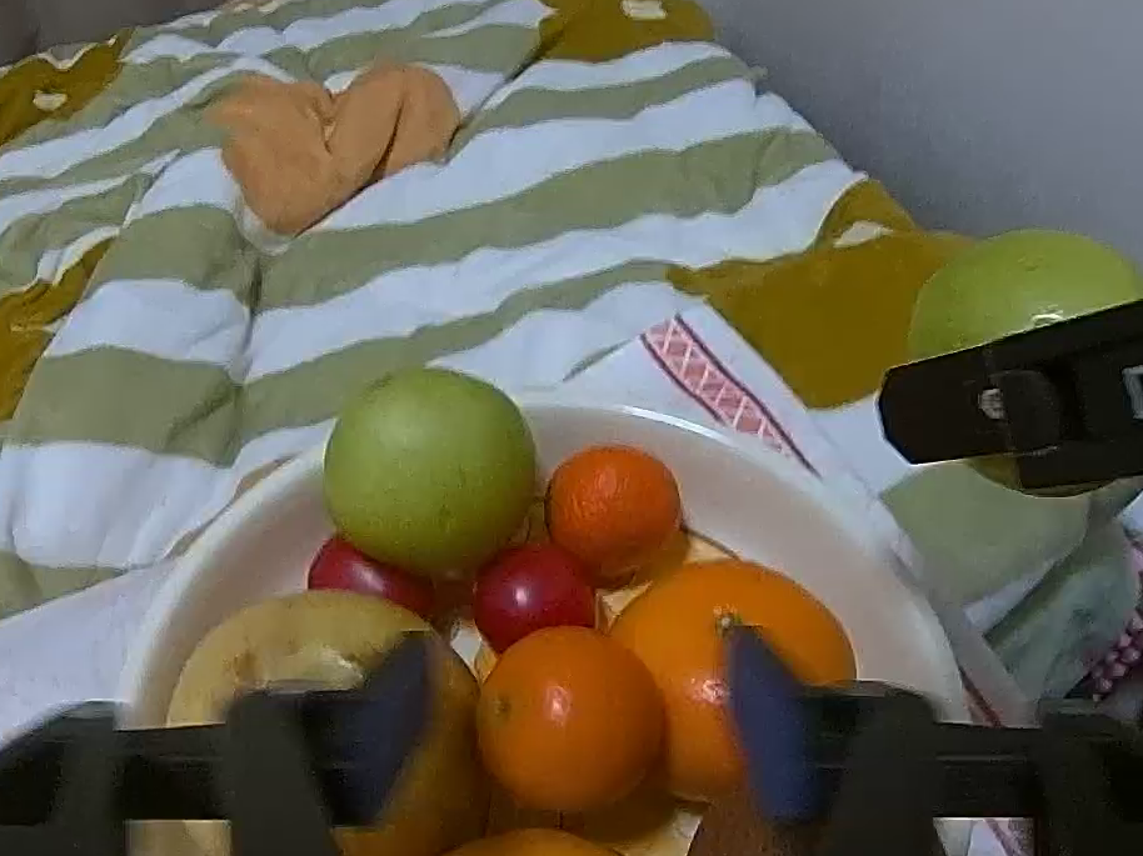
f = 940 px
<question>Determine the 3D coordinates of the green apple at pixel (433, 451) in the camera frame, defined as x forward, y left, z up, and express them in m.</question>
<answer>(0.216, 0.035, -0.002)</answer>
